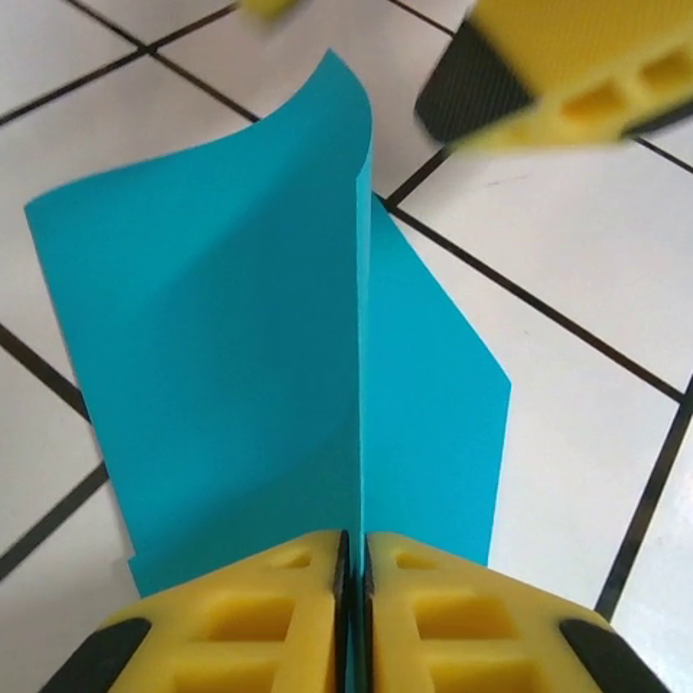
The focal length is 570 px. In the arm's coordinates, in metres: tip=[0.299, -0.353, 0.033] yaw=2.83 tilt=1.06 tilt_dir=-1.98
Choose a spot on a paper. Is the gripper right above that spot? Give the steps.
Paper: pixel (286, 383)
Spot straight below the gripper: (334, 586)
Error right in the image ≈ -0.012 m
Error up in the image ≈ 0.043 m
Image right, in the arm's axes = (cos(yaw), sin(yaw)) = (cos(2.83), sin(2.83)) = (-0.952, 0.307)
Image up, in the arm's axes = (-sin(yaw), cos(yaw)) = (-0.307, -0.952)
Move = error right × image right + error up × image up = -0.012 × (-0.952, 0.307) + 0.043 × (-0.307, -0.952) = (-0.002, -0.045) m
Goal = tip + move = (0.299, -0.353) + (-0.002, -0.045) = (0.297, -0.398) m
Length of the move = √((-0.002)² + (-0.045)²) = 0.045 m
Lined up (within 0.02 m)? 0.045 ≥ 0.02, so no
